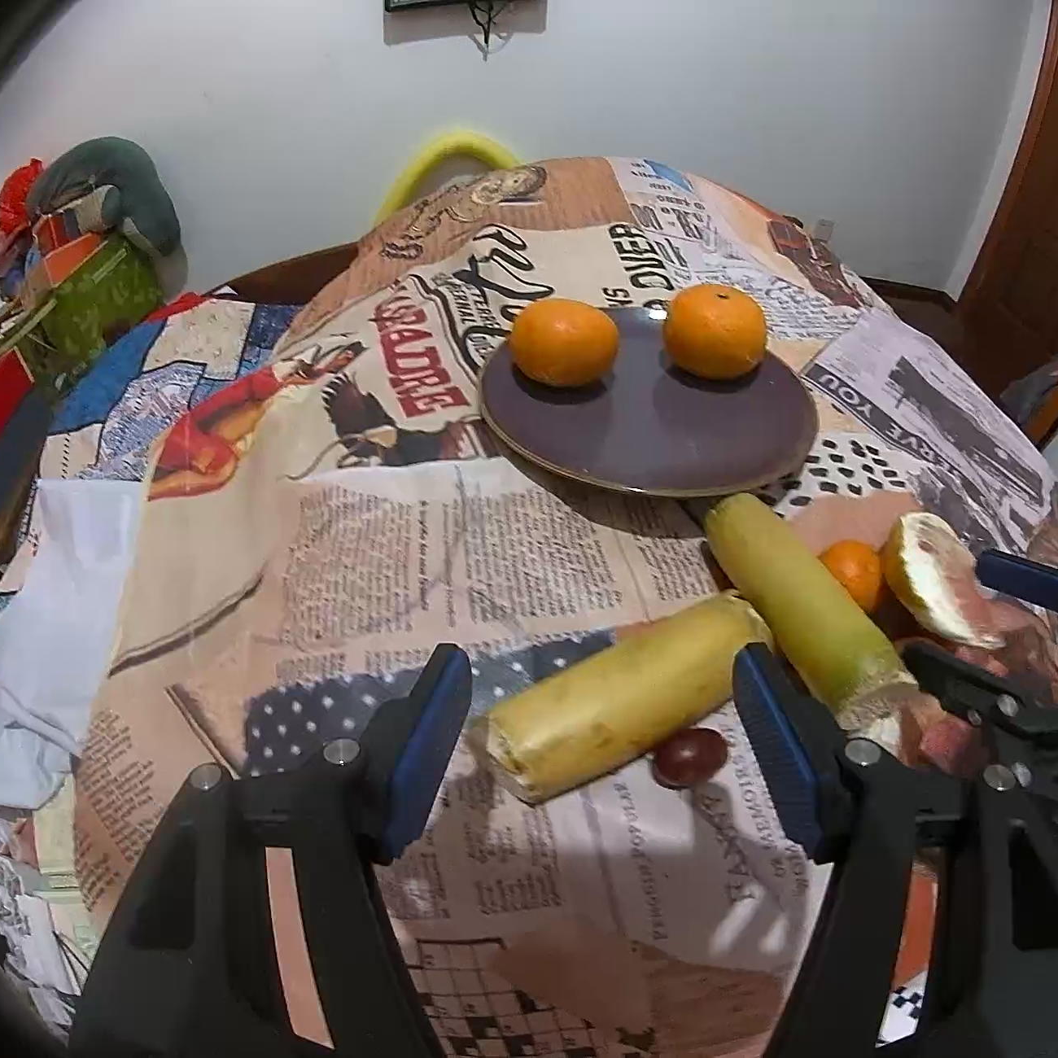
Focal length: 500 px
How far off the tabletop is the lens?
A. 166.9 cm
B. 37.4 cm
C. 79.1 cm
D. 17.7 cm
D.

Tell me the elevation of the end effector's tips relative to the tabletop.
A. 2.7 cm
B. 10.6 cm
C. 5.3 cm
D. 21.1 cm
C.

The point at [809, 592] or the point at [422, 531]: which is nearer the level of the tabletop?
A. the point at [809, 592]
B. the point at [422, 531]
B.

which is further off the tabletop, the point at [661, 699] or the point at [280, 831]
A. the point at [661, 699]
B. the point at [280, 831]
B.

